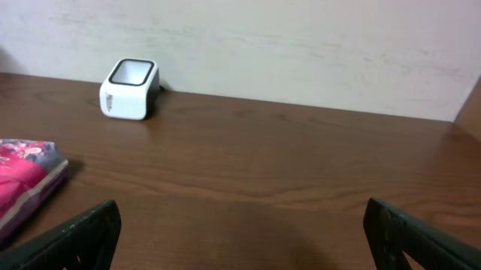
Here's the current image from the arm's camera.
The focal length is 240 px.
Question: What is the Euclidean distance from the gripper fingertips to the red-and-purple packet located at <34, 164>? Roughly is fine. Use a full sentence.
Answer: From the end effector fingertips to the red-and-purple packet located at <34, 164> it is 0.28m.

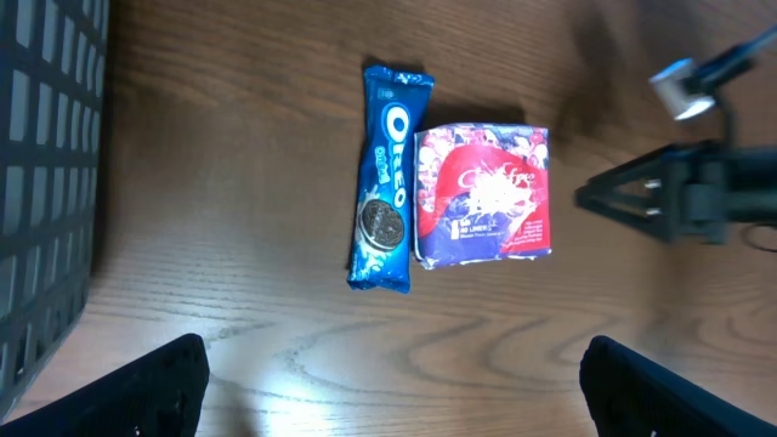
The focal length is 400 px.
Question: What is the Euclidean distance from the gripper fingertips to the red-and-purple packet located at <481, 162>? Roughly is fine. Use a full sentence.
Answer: From the end effector fingertips to the red-and-purple packet located at <481, 162> it is 0.27m.

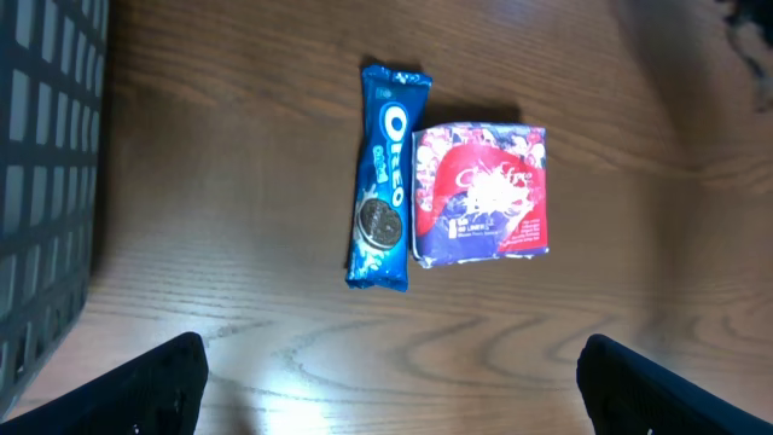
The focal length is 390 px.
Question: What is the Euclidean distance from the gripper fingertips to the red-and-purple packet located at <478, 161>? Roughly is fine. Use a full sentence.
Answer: From the end effector fingertips to the red-and-purple packet located at <478, 161> it is 0.27m.

